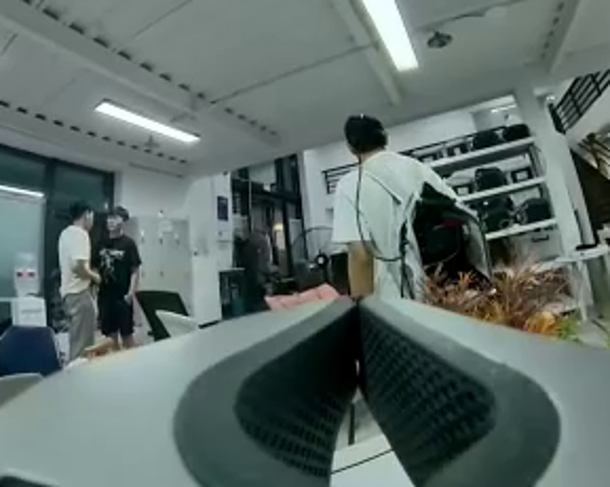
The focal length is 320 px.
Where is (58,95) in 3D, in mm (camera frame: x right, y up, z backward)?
(-2666, 1343, -2750)

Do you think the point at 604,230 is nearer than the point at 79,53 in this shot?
No

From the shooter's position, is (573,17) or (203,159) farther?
(203,159)

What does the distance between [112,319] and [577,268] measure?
4579 mm

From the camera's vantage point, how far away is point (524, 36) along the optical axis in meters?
2.27

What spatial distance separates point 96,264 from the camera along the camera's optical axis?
2954 mm

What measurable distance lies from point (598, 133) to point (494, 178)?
11.829ft

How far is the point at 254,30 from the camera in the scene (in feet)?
6.98

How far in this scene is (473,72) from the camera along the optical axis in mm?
2966

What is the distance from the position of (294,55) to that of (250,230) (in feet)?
9.71

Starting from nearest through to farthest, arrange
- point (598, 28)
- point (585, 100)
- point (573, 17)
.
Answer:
point (573, 17)
point (598, 28)
point (585, 100)

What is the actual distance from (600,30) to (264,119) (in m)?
4.17

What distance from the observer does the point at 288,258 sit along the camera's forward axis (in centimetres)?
513.9

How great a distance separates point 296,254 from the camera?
5.17 m

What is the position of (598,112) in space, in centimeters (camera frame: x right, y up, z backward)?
(482.2, 183.3, -364.9)

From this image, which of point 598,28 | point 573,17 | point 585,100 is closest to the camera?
point 573,17

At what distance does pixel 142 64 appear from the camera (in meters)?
2.40

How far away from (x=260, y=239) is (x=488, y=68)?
398.1 centimetres

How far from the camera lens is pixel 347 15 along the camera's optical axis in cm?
178.7

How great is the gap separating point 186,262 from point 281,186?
179.2cm

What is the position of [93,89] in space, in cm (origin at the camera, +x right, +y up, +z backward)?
(-220.6, 140.2, -274.1)

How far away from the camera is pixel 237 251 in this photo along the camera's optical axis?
5037mm

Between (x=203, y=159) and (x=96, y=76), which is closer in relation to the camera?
(x=96, y=76)
